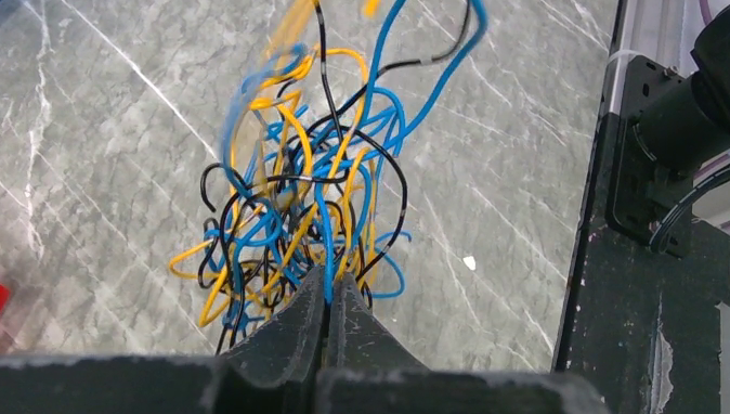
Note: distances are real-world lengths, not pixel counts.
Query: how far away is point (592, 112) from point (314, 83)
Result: 24.7 cm.
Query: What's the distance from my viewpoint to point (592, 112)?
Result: 41.6 cm.
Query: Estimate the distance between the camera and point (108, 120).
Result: 28.9 cm.
